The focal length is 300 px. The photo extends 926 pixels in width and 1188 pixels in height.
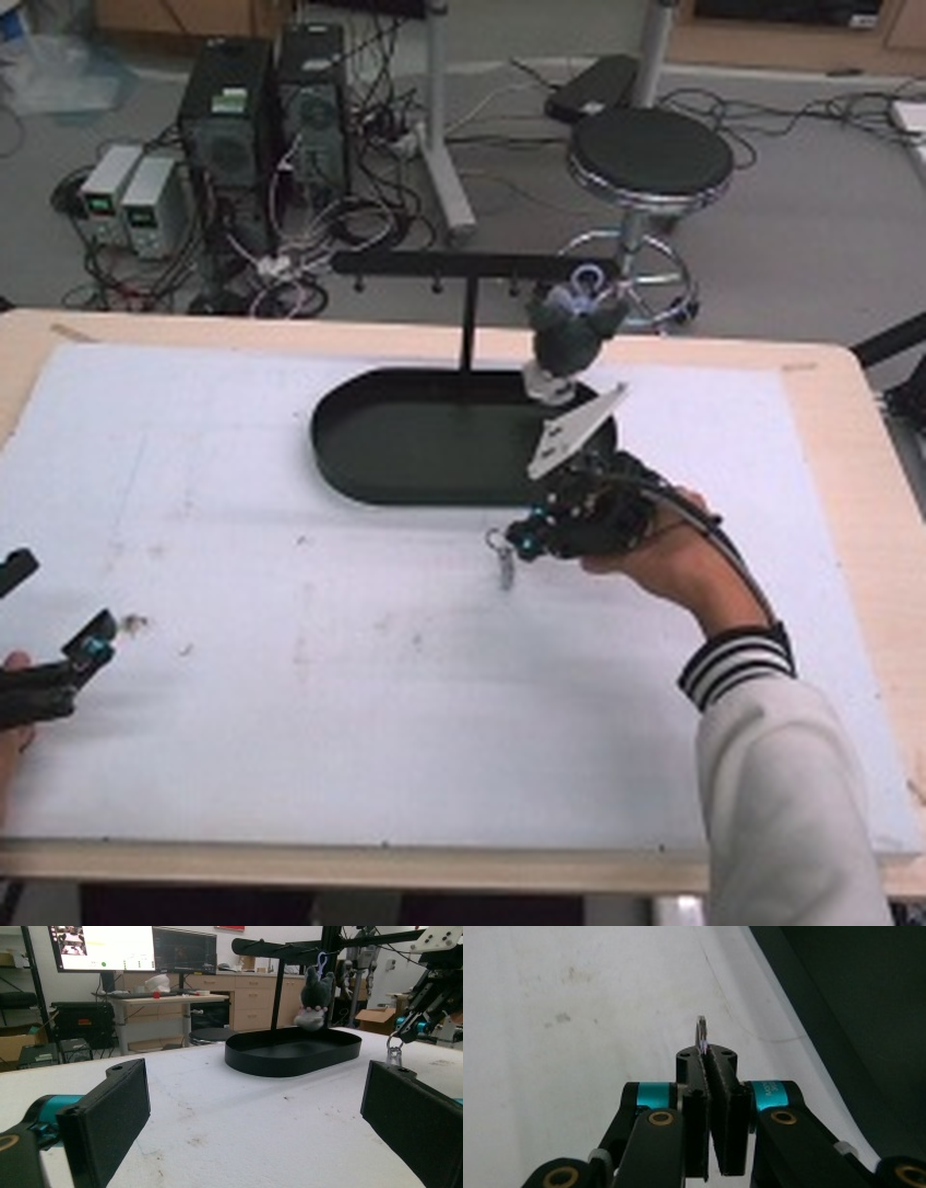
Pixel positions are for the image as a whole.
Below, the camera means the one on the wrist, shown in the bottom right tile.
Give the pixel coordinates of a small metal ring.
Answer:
(701, 1031)

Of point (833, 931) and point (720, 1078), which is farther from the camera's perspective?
point (833, 931)

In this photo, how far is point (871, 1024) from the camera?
0.611 feet

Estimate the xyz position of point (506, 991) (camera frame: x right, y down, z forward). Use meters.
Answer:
(-0.122, -0.042, 0.182)

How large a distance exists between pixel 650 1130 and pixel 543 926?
198mm

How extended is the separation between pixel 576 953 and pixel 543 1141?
0.122m

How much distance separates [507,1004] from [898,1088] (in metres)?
0.239

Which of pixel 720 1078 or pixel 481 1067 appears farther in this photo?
pixel 481 1067

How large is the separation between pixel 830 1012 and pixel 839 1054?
2.3 cm

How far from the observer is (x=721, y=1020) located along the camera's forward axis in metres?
0.183

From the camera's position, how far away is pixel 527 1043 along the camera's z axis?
0.171 meters

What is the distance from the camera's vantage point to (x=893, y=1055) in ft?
0.591

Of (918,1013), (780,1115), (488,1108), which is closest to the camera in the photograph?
(780,1115)

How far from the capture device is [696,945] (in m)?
0.200

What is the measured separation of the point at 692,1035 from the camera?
17.8 cm

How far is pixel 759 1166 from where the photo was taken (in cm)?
7.4

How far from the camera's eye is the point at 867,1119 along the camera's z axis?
157 mm

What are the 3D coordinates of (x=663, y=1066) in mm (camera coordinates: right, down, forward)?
(-18, 6, 171)
